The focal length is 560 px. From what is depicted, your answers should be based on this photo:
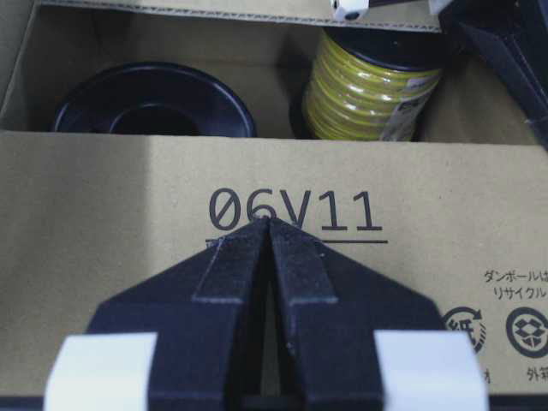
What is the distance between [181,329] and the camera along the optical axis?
0.086 metres

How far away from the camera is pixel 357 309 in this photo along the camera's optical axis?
94 mm

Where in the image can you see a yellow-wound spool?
(373, 80)

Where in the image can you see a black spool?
[154,106]

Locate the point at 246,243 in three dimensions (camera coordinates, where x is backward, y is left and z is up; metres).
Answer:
(-0.131, 0.006, -0.007)

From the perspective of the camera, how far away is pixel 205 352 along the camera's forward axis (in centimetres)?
8.1

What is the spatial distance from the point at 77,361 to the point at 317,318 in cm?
3.7

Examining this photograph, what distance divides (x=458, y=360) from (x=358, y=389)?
1.5 centimetres

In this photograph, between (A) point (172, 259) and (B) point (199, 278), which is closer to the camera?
(B) point (199, 278)

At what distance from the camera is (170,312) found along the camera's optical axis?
0.093 metres

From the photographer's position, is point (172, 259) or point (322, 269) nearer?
point (322, 269)

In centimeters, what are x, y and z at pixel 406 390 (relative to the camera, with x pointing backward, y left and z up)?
(-7.7, -1.9, -2.4)

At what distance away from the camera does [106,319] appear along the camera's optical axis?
8.8 cm

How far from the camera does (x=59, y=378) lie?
0.077 meters

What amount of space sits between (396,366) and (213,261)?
50mm

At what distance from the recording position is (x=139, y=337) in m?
0.084

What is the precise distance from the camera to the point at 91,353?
8.0 cm

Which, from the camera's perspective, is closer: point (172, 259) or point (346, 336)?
point (346, 336)
